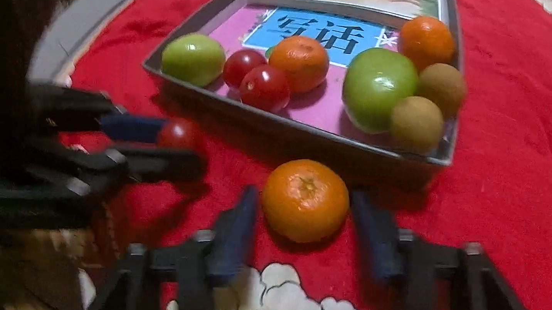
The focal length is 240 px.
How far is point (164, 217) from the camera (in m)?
0.12
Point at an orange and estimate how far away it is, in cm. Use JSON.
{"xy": [305, 198], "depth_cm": 9.8}
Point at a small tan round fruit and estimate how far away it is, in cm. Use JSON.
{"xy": [416, 125], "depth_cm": 8.5}
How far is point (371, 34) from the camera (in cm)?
18.6
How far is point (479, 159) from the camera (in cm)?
11.3
